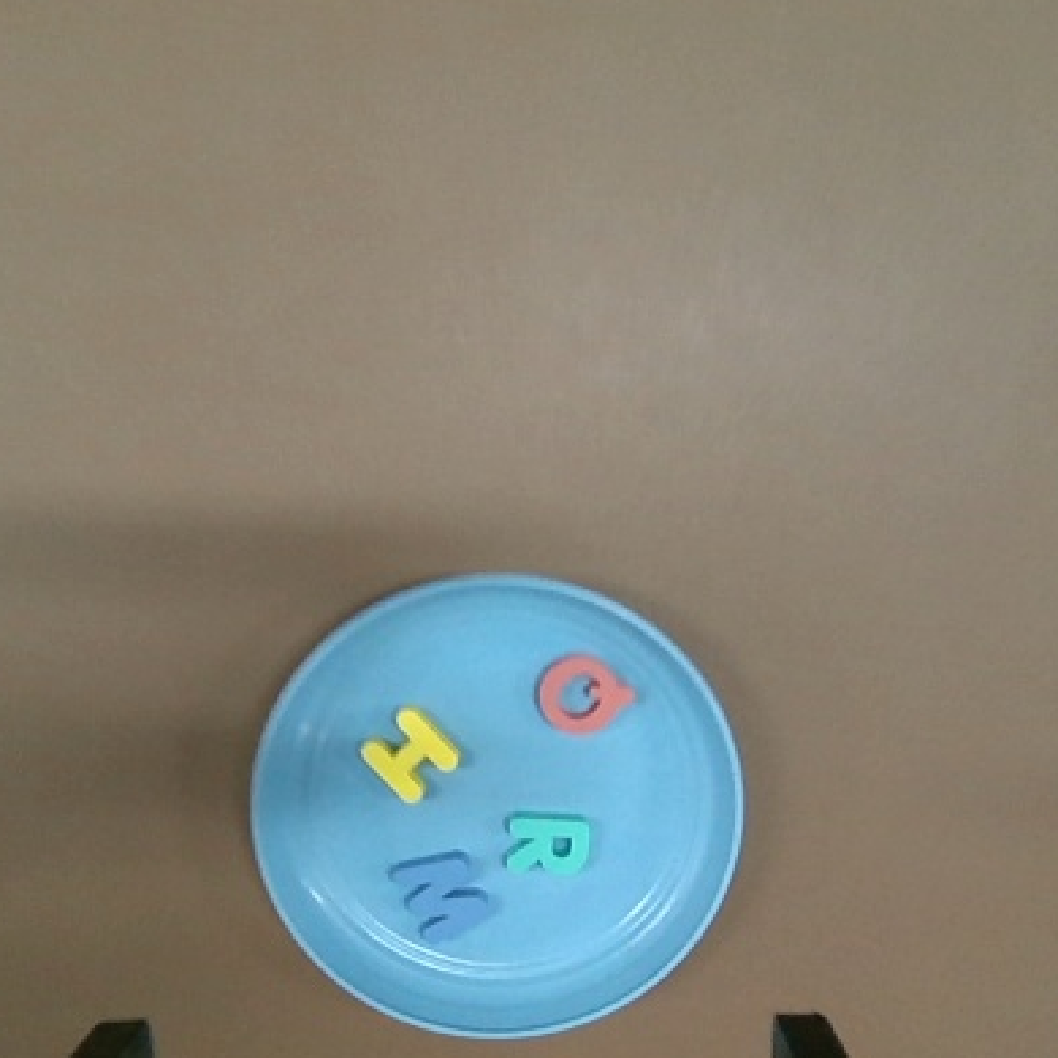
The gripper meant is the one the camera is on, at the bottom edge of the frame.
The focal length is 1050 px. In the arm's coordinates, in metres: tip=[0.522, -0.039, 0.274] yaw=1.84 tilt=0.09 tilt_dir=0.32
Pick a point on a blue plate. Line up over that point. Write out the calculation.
Blue plate: at (340, 861)
Going straight down, the gripper lands at: (498, 660)
Error right in the picture ≈ -0.068 m
Error up in the picture ≈ -0.086 m
Picture right, in the arm's axes = (cos(yaw), sin(yaw)) = (cos(1.84), sin(1.84)) = (-0.266, 0.964)
Picture up, in the arm's axes = (-sin(yaw), cos(yaw)) = (-0.964, -0.266)
Move = error right · picture right + error up · picture up = -0.068 · (-0.266, 0.964) + (-0.086) · (-0.964, -0.266) = (0.101, -0.043) m
New position = tip + move = (0.522, -0.039) + (0.101, -0.043) = (0.623, -0.082) m
Length of the move = √(0.101² + (-0.043)²) = 0.110 m
Lined up before the move (within 0.02 m)? 0.110 ≥ 0.02, so no
